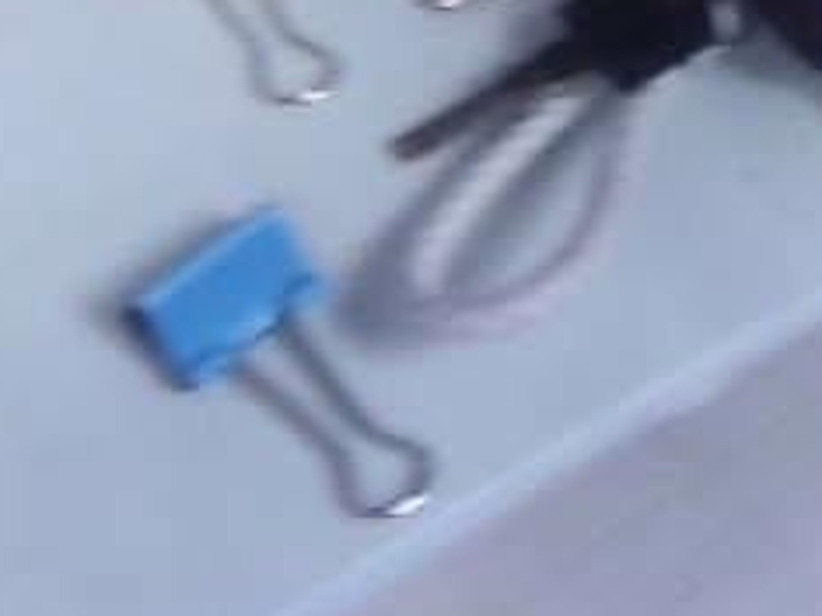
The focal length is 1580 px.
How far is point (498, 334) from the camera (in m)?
0.242
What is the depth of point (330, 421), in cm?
23.1
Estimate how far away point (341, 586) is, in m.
0.222
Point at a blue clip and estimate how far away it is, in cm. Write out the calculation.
Location: (239, 292)
Edges: (197, 250), (364, 513)
Size in pixels = sqrt((364 - 197)^2 + (513 - 250)^2) = 312 px
Real size ≈ 4.5 cm
Depth = focal length * real size / size in pixels = 1580 * 4.5 / 312 = 22.8 cm
